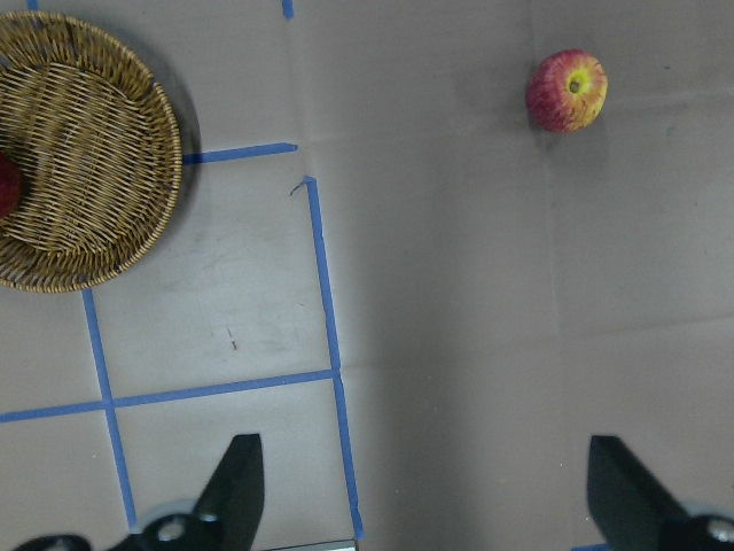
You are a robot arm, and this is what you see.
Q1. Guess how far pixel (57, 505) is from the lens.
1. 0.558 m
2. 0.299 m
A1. 1

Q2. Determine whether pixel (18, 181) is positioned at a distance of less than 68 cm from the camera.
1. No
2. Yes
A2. 2

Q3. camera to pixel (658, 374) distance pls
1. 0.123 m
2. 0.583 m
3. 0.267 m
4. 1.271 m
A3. 2

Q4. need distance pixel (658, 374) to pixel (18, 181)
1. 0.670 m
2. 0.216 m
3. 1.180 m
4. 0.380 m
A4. 1

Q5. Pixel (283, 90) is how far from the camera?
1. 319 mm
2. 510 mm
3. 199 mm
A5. 2

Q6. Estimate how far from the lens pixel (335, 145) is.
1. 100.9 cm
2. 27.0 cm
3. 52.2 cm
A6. 3

